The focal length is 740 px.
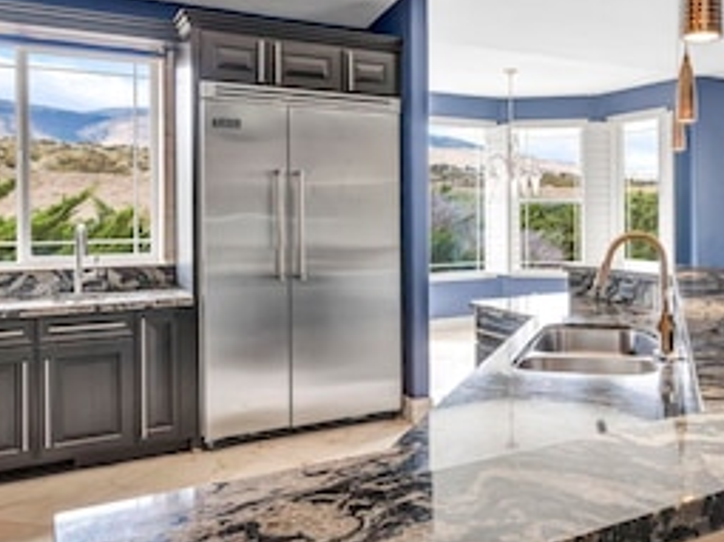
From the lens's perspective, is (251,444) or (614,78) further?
(614,78)

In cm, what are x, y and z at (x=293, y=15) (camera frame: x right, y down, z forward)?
(-40, -166, 481)

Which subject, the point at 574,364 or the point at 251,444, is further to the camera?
the point at 251,444

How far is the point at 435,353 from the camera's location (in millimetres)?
6803

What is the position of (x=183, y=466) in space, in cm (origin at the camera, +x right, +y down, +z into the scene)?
(-84, 96, 400)

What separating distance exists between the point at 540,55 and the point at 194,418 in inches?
146

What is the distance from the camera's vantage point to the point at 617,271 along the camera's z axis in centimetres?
329

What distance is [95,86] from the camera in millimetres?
4654

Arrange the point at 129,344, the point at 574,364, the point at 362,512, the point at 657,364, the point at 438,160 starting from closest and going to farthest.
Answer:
the point at 362,512 → the point at 657,364 → the point at 574,364 → the point at 129,344 → the point at 438,160

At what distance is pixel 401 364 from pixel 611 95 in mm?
4511

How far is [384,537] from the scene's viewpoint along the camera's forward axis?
65cm

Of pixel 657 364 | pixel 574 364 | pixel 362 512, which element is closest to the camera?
pixel 362 512

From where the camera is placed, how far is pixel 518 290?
7961 mm

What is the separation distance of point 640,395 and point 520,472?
0.65 meters

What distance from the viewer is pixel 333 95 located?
427 cm

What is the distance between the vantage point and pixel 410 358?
4.55m

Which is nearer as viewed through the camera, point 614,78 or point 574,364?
point 574,364

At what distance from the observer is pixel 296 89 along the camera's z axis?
4212mm

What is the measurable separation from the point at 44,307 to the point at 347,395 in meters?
1.63

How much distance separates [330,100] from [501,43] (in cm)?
185

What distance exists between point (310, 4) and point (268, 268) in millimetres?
1678

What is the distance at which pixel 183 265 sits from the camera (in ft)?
14.3

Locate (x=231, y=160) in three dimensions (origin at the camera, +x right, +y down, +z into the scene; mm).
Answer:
(-652, -606, 4110)
